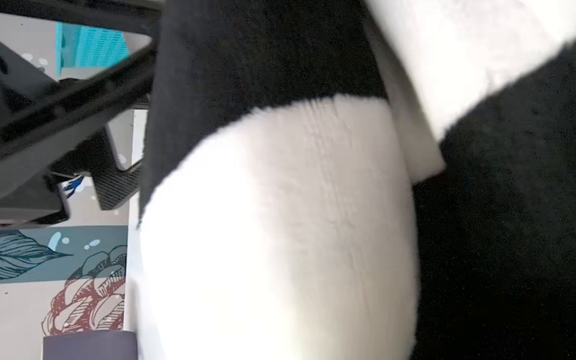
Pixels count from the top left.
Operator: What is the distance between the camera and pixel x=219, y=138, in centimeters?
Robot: 8.7 cm.
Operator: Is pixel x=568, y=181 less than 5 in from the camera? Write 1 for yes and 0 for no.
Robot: 1
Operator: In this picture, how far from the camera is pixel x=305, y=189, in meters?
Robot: 0.079 m.
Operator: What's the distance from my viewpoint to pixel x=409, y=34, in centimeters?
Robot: 8.6 cm.
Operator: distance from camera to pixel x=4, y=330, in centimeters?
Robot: 62.8 cm.
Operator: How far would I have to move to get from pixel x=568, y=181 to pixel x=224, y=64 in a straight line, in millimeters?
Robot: 79 mm.
